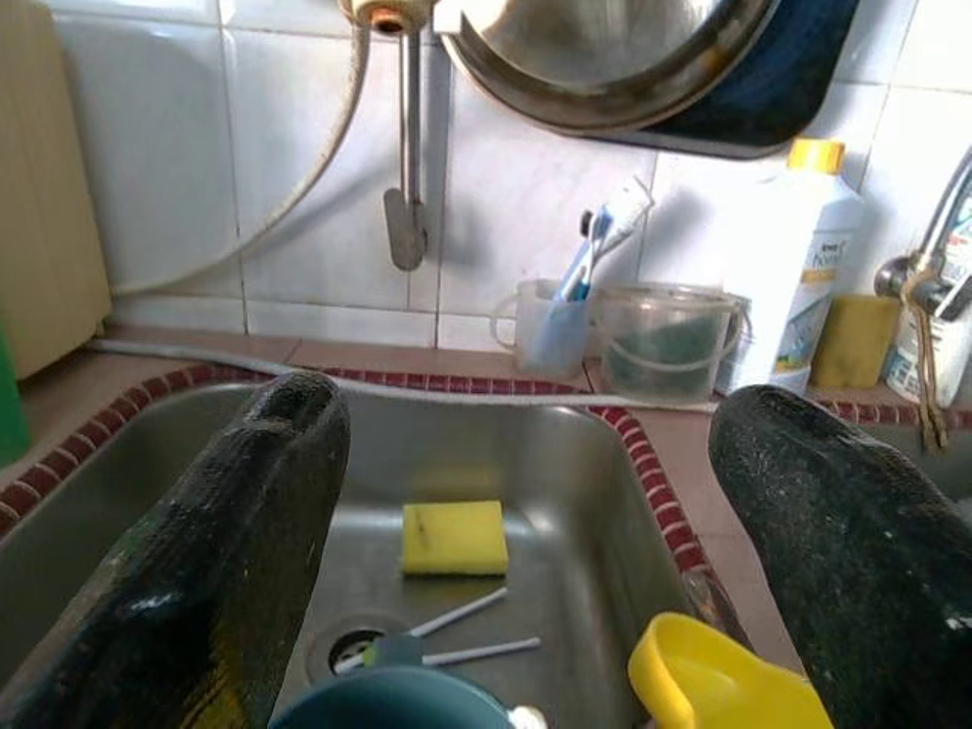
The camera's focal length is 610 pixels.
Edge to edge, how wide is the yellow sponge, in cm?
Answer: 9.3 cm.
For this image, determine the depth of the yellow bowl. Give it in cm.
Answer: 20.1 cm.
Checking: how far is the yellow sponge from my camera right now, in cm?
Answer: 55.3 cm.
